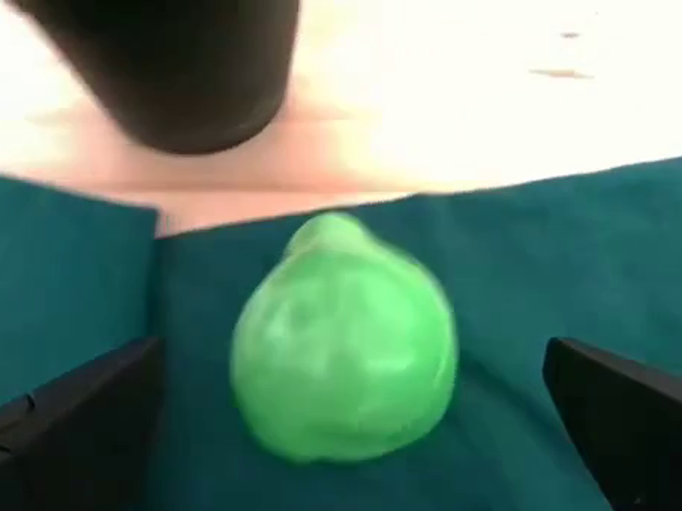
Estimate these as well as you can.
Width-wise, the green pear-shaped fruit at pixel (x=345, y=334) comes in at 5 cm.
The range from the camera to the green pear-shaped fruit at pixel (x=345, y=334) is 10 cm.
